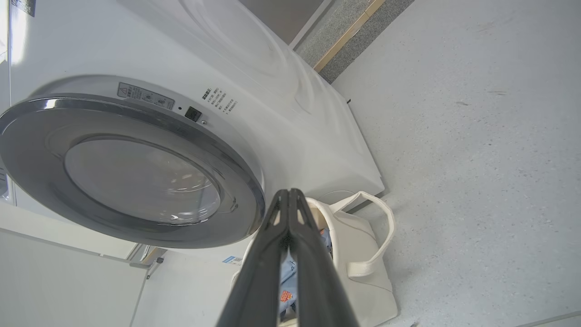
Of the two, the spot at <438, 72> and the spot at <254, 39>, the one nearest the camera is the spot at <254, 39>.
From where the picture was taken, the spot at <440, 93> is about 22.4 inches away.
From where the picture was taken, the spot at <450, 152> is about 19.1 inches away.
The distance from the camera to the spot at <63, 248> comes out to 66.1 inches.
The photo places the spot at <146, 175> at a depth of 19.5 inches.
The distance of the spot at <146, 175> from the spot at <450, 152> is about 26.6 inches.
